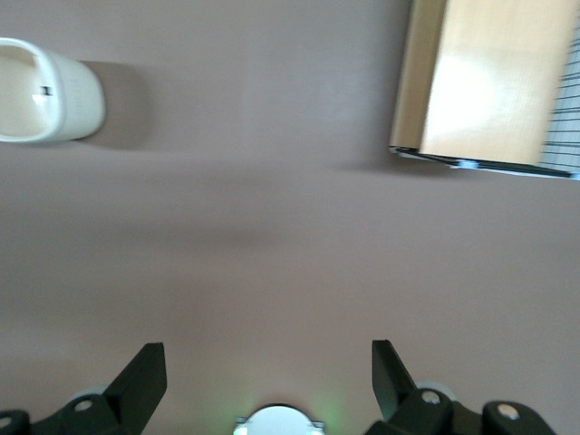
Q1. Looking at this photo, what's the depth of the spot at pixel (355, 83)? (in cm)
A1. Around 57.0cm

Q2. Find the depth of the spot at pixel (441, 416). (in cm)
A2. Around 8.6cm

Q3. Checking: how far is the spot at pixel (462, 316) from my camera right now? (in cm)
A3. Around 67.4cm

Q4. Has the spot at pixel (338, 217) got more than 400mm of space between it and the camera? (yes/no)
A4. Yes

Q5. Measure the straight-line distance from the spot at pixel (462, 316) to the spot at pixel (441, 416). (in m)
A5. Around 0.671m

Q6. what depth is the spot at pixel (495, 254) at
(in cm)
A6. Around 64.1cm

